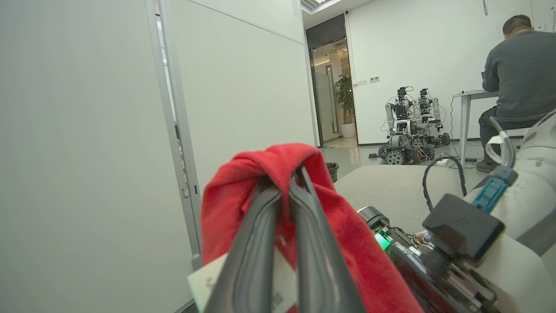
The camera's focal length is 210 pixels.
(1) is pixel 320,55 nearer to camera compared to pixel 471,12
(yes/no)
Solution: no
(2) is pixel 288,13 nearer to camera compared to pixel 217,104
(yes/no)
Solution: no
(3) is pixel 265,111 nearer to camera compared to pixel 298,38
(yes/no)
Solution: yes
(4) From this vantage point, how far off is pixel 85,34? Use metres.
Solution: 0.57
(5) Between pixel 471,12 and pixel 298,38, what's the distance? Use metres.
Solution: 2.99
